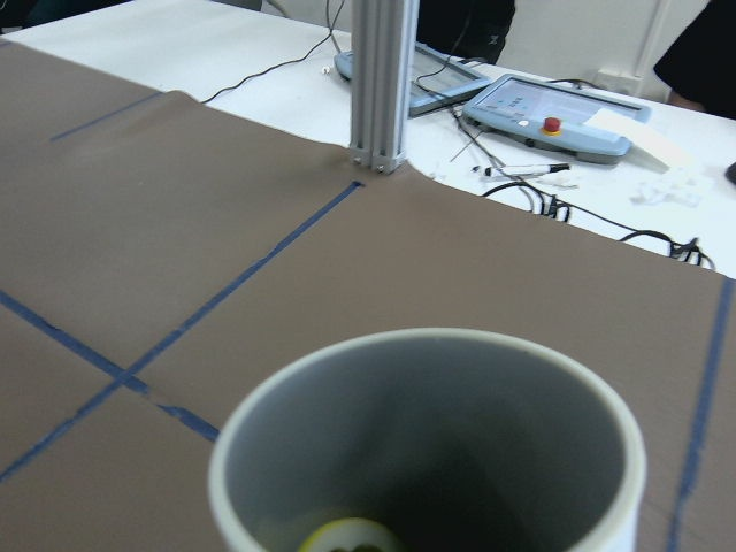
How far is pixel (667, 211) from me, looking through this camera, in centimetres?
79 cm
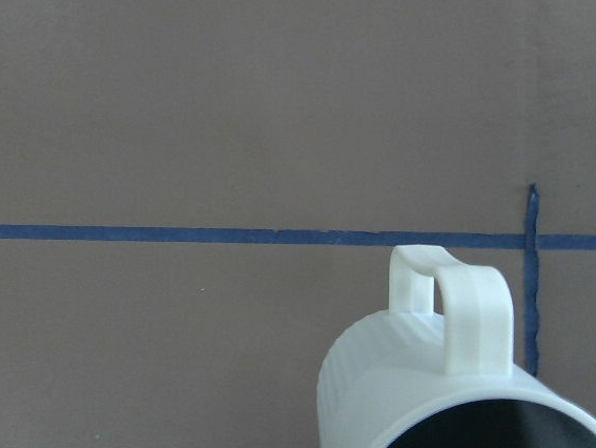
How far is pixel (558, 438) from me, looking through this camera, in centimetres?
14 cm
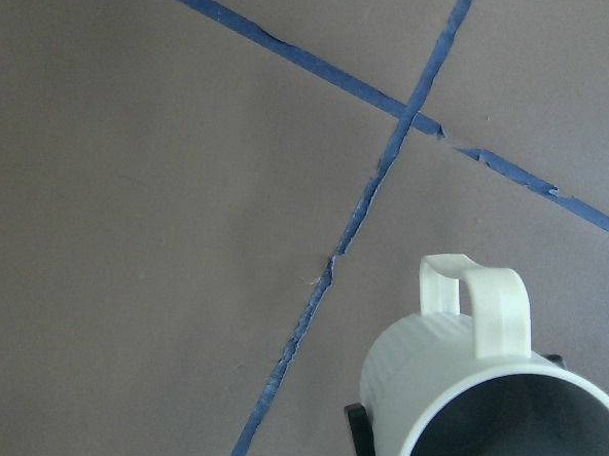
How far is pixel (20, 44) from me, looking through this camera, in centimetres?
28 cm
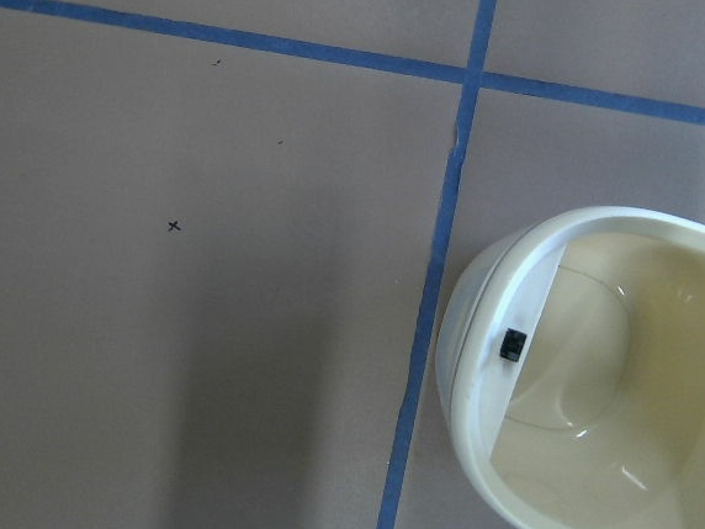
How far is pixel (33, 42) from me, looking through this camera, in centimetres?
36 cm
